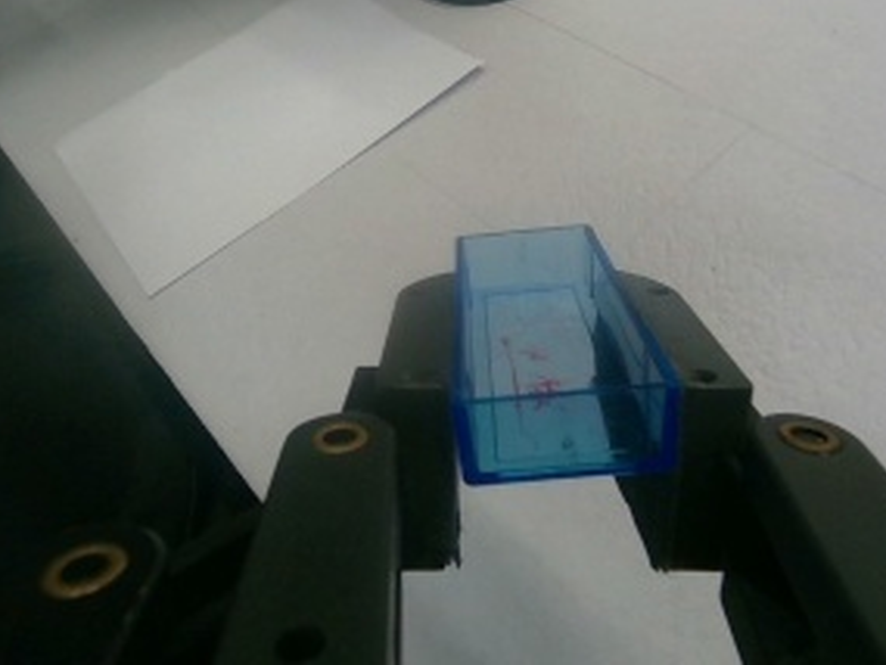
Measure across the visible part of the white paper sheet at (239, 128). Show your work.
True size: about 14.7 cm
Opposite edges: (103, 220), (400, 21)
Size in pixels = sqrt((400 - 103)^2 + (220 - 21)^2) = 358 px
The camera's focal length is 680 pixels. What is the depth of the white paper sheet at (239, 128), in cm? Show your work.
Distance from the camera = focal length * true size / size in pixels = 680 * 14.7 / 358 = 27.9 cm
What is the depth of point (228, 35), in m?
0.310
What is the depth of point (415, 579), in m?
0.169
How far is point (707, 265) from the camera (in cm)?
20.7
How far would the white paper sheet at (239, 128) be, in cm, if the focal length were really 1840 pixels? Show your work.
Distance from the camera = focal length * true size / size in pixels = 1840 * 14.7 / 358 = 75.6 cm
